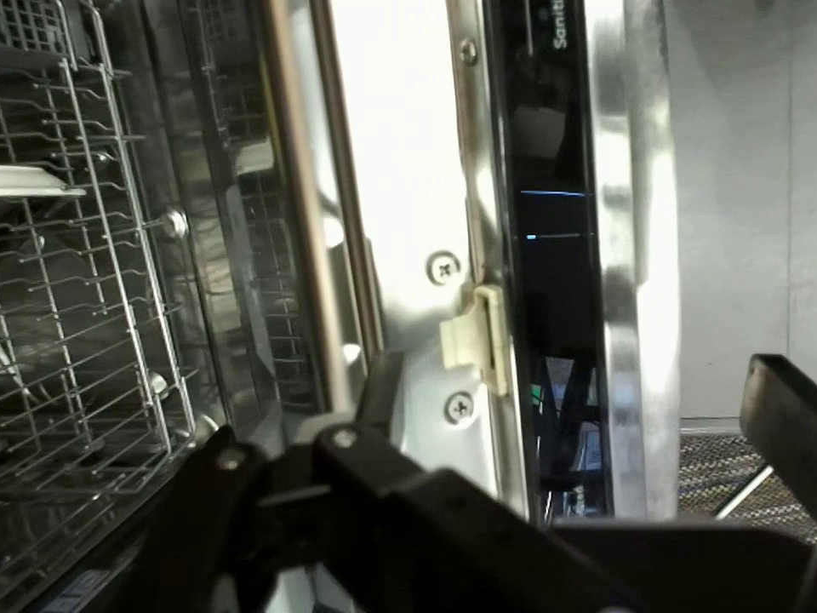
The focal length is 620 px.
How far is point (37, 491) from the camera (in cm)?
69.5
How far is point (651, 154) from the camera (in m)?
0.21
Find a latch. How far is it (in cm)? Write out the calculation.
Position in the image: (472, 333)
Endpoints: (442, 345), (507, 339)
Apparent size = sqrt((507 - 442)^2 + (345 - 339)^2) = 65 px
Actual size ≈ 2.0 cm
Distance from the camera = focal length * actual size / apparent size = 620 * 2.0 / 65 = 19.1 cm
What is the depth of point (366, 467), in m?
0.10
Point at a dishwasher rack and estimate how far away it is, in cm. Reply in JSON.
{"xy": [56, 414], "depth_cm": 76.5}
